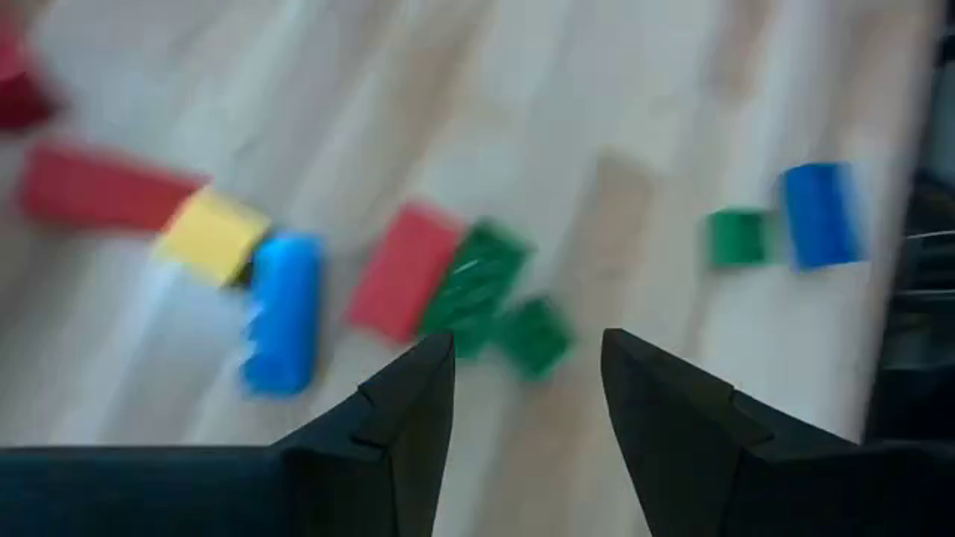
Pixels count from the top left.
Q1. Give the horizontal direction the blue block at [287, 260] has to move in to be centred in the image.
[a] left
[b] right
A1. b

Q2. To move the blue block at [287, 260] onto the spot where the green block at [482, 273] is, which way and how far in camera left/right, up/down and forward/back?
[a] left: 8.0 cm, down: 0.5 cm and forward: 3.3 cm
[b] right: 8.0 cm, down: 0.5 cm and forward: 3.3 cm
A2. b

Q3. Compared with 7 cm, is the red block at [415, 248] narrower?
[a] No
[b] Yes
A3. b

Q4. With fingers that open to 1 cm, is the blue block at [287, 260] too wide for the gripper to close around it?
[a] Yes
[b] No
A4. a

